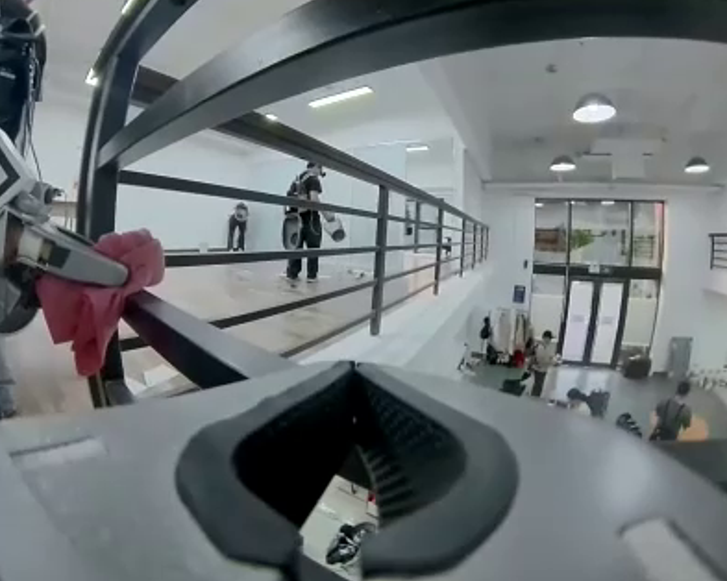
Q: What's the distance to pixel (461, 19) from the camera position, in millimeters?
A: 96 mm
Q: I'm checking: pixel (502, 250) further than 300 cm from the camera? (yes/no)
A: yes
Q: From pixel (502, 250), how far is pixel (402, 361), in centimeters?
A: 627.3 cm
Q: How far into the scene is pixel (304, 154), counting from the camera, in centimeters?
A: 84.9 cm
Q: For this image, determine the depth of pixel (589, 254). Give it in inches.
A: 226.5 in
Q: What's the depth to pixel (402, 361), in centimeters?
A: 125.4 cm
